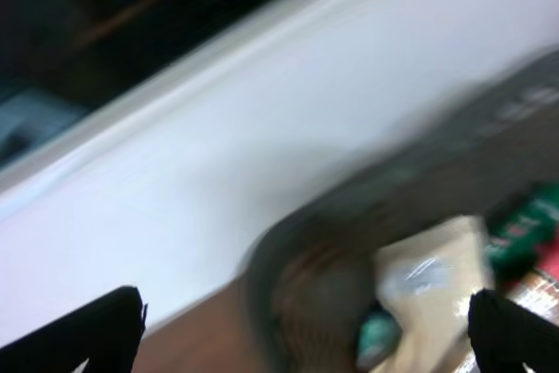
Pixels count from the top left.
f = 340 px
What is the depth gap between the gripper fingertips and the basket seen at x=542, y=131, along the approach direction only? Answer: around 31.8 cm
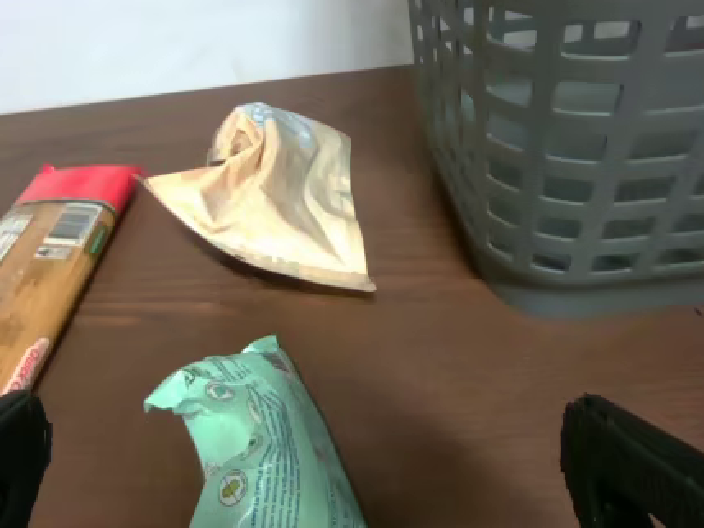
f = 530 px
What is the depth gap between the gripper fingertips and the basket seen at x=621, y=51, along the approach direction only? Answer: around 13.2 cm
